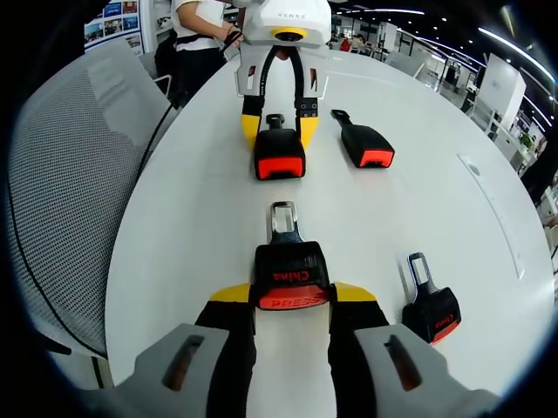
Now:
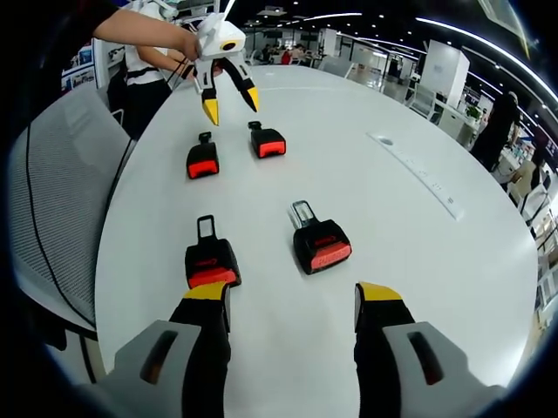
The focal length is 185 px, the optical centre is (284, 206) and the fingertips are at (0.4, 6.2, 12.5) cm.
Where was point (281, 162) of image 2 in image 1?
[384, 177]
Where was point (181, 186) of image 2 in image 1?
[244, 186]
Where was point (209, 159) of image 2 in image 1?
[291, 156]
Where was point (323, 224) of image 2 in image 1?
[441, 293]
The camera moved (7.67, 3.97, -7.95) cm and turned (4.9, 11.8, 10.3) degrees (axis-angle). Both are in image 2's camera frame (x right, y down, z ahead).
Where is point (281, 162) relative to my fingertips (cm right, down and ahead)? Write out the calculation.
Same point in image 1: (384, 177)
Lens distortion: too large to triangulate
Depth by eye ≈ 30.0 cm
Right of the camera ≈ -0.6 cm
Down from the camera ≈ -7.3 cm
From the fingertips = (right, down, depth) − fingertips = (-0.6, -7.3, 30.0) − (0.4, 6.2, 12.5) = (-1.0, -13.5, 17.5) cm
Between the fingers? no
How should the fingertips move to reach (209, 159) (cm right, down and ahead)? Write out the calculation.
Same point in image 1: (291, 156)
Lens distortion: too large to triangulate
Depth by eye ≈ 25.3 cm
Right of the camera ≈ -11.1 cm
Down from the camera ≈ -7.0 cm
From the fingertips = (right, down, depth) − fingertips = (-11.1, -7.0, 25.3) − (0.4, 6.2, 12.5) = (-11.5, -13.2, 12.8) cm
Between the fingers? no
